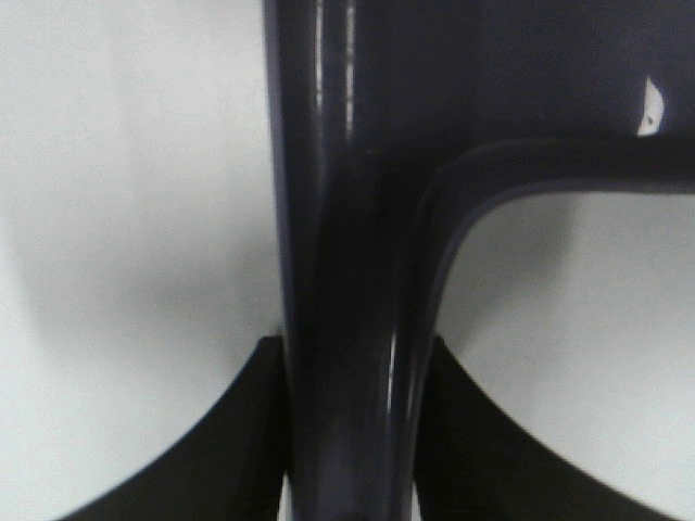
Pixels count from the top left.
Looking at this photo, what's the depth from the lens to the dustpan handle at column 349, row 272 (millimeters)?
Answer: Around 117 mm.
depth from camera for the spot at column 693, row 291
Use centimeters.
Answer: The spot at column 693, row 291 sits about 12.4 cm away.
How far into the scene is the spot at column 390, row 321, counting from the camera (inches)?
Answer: It's about 4.8 in away.
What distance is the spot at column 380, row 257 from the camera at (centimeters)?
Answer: It's 11.6 cm away.
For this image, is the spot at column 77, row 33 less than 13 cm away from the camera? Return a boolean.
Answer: true
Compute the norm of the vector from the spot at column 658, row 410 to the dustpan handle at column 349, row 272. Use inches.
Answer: Somewhere around 3.5 in.
